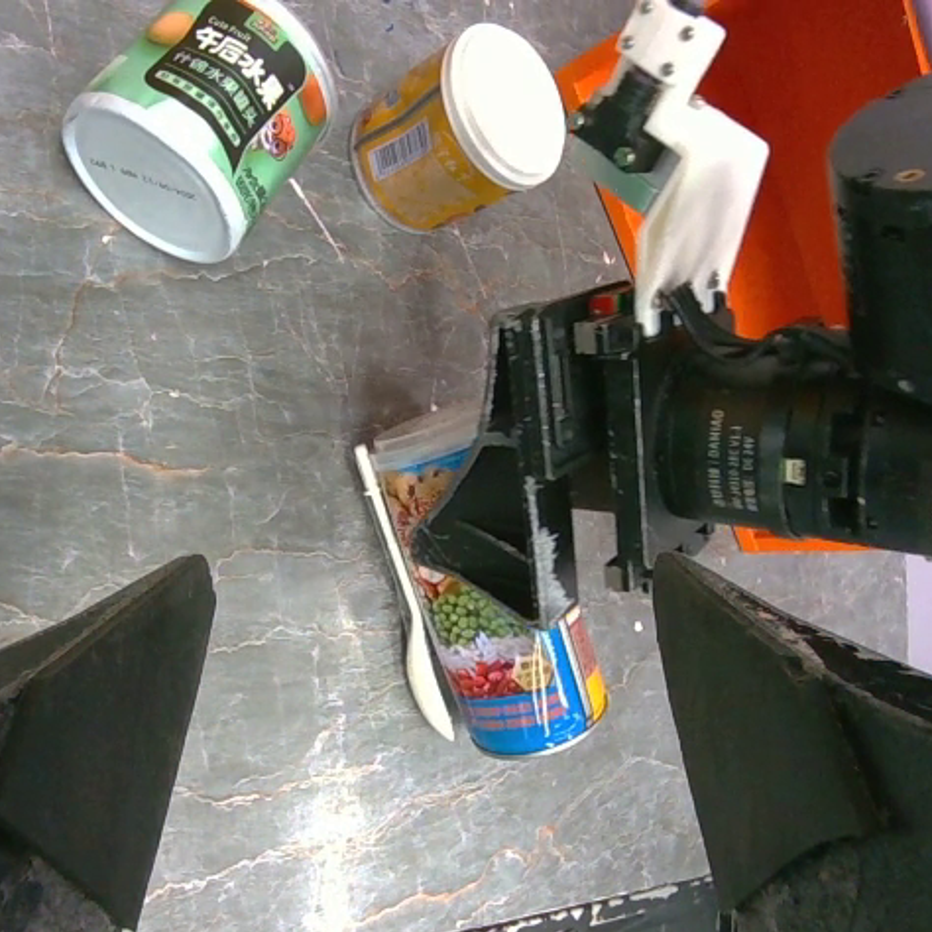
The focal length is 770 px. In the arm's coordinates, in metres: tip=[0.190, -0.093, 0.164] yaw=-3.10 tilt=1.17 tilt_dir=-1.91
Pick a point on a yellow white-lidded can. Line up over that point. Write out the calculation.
Yellow white-lidded can: at (470, 132)
Going straight down, the gripper lands at: (135, 577)
Gap right in the image ≈ 0.095 m
Gap up in the image ≈ 0.172 m
Image right, in the arm's axes = (cos(yaw), sin(yaw)) = (cos(-3.10), sin(-3.10)) = (-0.999, -0.042)
Image up, in the arm's axes = (-sin(yaw), cos(yaw)) = (0.042, -0.999)
Move = gap right × image right + gap up × image up = 0.095 × (-0.999, -0.042) + 0.172 × (0.042, -0.999) = (-0.088, -0.176) m
Goal = tip + move = (0.190, -0.093) + (-0.088, -0.176) = (0.102, -0.269) m
Distance to move = √((-0.088)² + (-0.176)²) = 0.197 m
Lined up before the move (within 0.02 m)? 0.197 ≥ 0.02, so no
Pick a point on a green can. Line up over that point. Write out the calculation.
Green can: at (189, 128)
Going straight down, the gripper lands at: (135, 577)
Gap right in the image ≈ -0.015 m, ignoring height (the point only appears right of the landing spot because of the viewpoint)
Gap up in the image ≈ 0.132 m
Image right, in the arm's axes = (cos(yaw), sin(yaw)) = (cos(-3.10), sin(-3.10)) = (-0.999, -0.042)
Image up, in the arm's axes = (-sin(yaw), cos(yaw)) = (0.042, -0.999)
Move = gap right × image right + gap up × image up = -0.015 × (-0.999, -0.042) + 0.132 × (0.042, -0.999) = (0.021, -0.131) m
Goal = tip + move = (0.190, -0.093) + (0.021, -0.131) = (0.211, -0.224) m
Distance to move = √(0.021² + (-0.131)²) = 0.133 m
Lined up before the move (within 0.02 m)? 0.133 ≥ 0.02, so no
